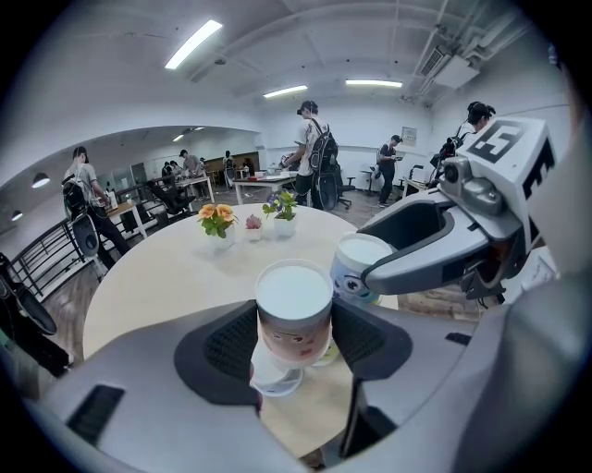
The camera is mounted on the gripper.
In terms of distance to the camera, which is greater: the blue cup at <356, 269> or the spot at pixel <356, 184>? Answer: the spot at pixel <356, 184>
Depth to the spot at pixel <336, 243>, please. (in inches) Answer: 17.0 in
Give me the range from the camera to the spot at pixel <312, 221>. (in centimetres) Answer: 58.5 cm
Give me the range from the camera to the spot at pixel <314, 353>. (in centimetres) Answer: 8.7 cm
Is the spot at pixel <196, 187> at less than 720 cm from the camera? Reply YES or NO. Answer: YES
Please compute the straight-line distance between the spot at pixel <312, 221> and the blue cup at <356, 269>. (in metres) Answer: 0.483 m
